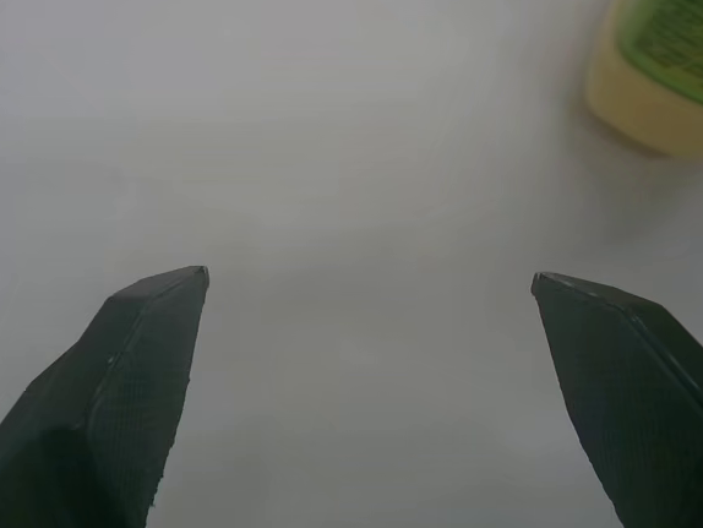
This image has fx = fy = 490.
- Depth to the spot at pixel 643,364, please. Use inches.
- 2.7 inches
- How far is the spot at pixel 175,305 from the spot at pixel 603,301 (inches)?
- 2.8 inches
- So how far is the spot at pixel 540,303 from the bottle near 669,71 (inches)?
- 3.3 inches
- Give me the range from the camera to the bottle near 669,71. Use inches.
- 5.2 inches
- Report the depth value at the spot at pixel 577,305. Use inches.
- 3.4 inches
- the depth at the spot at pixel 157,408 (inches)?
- 2.8 inches
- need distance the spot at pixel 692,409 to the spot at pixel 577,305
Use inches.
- 1.1 inches
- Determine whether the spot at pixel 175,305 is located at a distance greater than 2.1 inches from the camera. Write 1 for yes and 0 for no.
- 1
